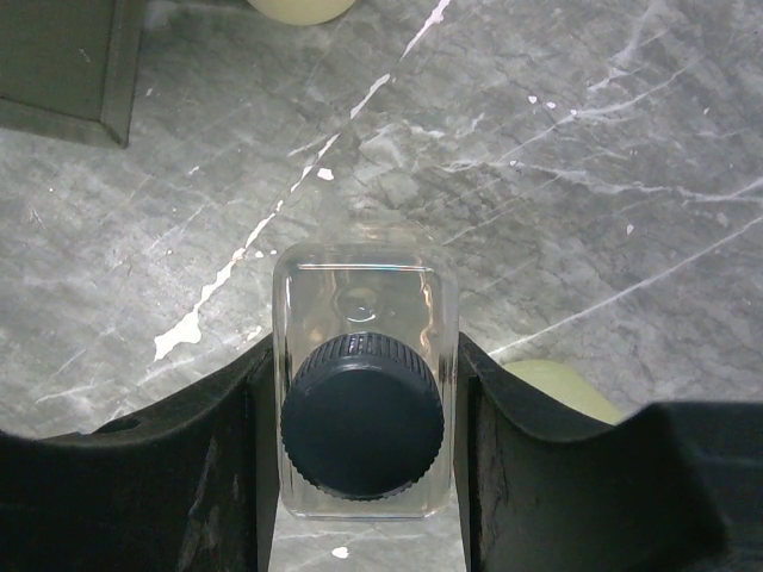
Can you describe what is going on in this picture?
Two black gripper fingers hold a clear container with a dark ridged lid above a grey marble-patterned surface, with pale yellow-green objects and a dark-edged item partly in view.

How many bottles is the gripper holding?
The gripper is holding one bottle.

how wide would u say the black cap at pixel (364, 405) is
around 3.4 cm

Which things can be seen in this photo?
Clear bottle with dark cap, black gripper fingers, two pale yellow-green rounded objects, dark framed object, grey marbled surface

